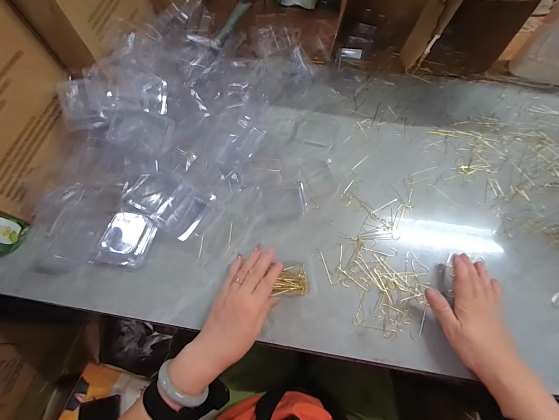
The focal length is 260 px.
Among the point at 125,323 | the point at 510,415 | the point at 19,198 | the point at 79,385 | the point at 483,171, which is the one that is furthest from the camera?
the point at 125,323

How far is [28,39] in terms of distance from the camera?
42.3 centimetres

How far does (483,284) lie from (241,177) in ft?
1.361

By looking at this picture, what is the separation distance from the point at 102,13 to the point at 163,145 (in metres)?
0.278

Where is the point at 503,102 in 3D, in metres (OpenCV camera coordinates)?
(0.490, -0.235, 0.578)

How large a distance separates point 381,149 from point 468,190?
0.169 meters

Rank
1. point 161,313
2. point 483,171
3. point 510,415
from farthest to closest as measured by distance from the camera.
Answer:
point 483,171
point 161,313
point 510,415

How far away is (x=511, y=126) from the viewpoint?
21.62 inches

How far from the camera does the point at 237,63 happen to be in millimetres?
542

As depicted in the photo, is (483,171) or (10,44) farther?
(483,171)

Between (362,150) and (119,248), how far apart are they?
1.504 ft

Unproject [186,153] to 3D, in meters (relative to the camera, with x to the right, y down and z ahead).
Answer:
(-0.169, -0.103, 0.477)

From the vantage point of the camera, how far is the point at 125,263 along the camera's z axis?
417 mm

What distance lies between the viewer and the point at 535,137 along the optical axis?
0.539 m

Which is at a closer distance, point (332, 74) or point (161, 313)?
point (161, 313)

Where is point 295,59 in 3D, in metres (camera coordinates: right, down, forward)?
(0.037, -0.341, 0.598)

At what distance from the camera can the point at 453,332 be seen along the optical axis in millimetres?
336

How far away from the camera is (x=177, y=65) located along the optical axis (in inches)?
20.87

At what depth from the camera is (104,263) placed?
0.422 m

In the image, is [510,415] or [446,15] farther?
[446,15]

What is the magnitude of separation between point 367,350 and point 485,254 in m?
0.251

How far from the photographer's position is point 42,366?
60.4cm

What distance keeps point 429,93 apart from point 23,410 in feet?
3.689
